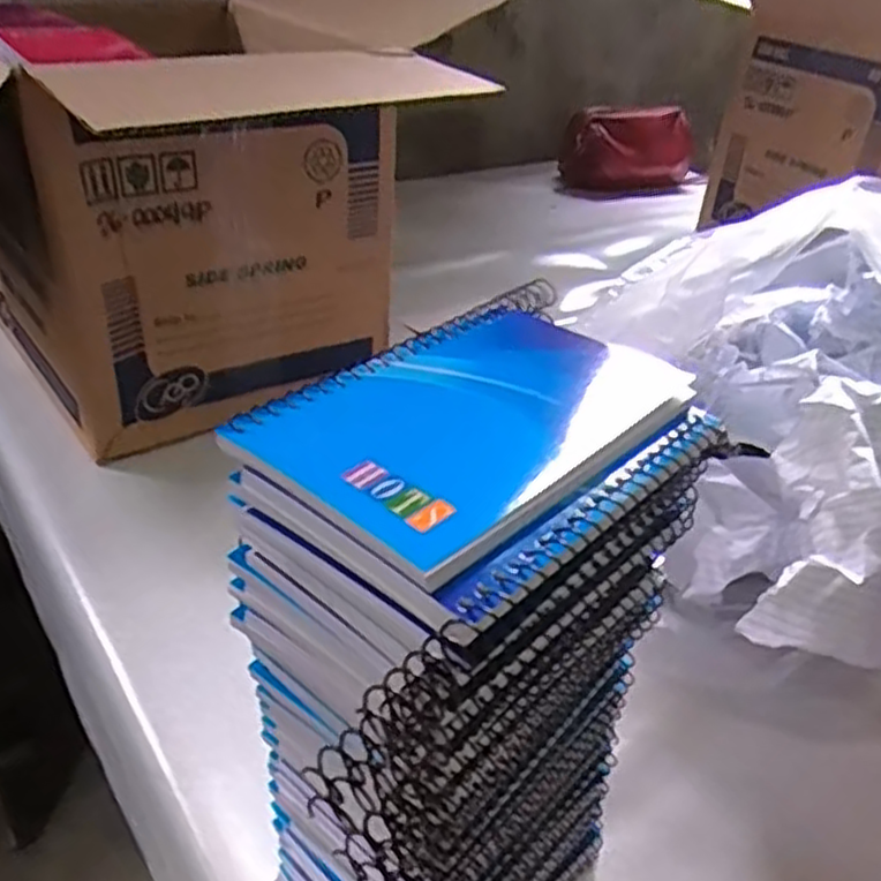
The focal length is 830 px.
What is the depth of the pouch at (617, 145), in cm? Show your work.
Endpoints: (560, 150), (692, 149)
True size ≈ 22.2 cm
Apparent size = √((692 - 560)² + (150 - 149)²) = 132 px
Distance = focal length · true size / apparent size = 830 · 22.2 / 132 = 139.6 cm
